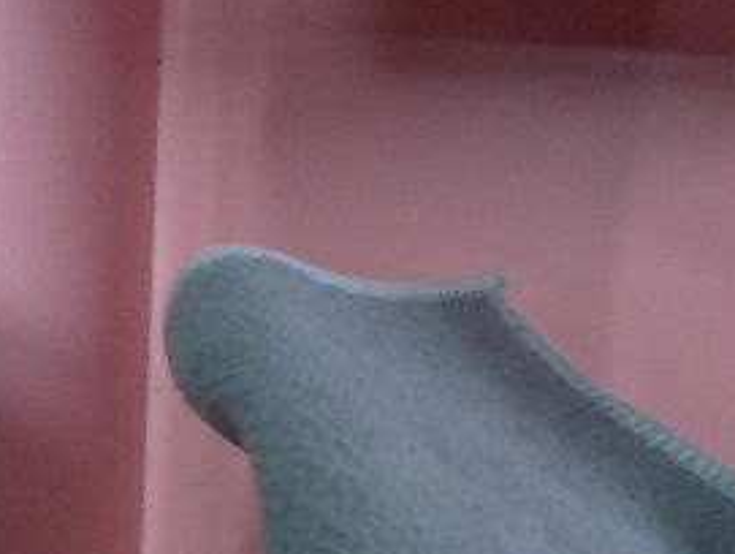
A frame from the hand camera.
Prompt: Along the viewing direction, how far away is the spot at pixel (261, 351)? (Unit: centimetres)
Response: It's roughly 22.1 cm from the lens.

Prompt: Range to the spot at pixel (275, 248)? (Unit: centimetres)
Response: Roughly 32.4 cm.

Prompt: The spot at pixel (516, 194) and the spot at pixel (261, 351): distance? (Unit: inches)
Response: 4.5 in

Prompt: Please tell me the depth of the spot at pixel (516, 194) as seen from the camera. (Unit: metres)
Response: Maybe 0.316 m.

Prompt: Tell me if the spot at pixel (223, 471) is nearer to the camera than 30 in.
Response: Yes

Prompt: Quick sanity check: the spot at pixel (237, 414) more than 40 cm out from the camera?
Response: No

